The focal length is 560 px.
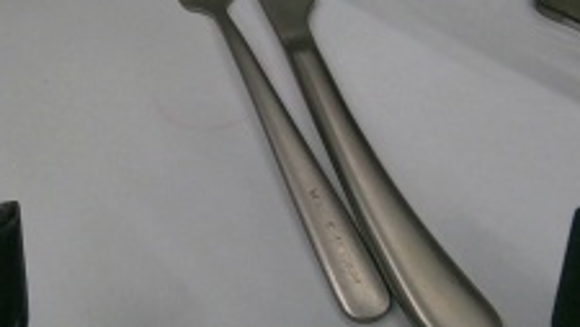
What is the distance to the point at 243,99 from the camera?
183mm

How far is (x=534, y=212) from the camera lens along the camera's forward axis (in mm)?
153

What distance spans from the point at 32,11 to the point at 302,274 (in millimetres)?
158

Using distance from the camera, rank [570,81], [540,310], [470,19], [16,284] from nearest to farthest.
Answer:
[16,284] < [540,310] < [570,81] < [470,19]

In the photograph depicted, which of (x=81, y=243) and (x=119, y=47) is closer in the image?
(x=81, y=243)

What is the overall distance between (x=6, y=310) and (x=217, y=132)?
0.10 metres

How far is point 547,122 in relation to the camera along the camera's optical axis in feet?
0.57

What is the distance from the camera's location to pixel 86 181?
0.16m

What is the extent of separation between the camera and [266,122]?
0.568 feet

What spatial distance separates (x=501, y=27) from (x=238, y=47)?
0.09m

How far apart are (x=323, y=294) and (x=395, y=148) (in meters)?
0.05

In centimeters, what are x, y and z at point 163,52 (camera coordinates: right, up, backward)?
(-4.5, 4.0, -19.8)

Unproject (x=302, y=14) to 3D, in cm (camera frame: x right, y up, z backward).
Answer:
(0.4, 5.3, -20.4)

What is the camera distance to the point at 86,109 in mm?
182

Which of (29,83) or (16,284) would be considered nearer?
(16,284)

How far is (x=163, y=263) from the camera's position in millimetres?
145

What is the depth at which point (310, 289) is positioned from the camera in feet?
0.46
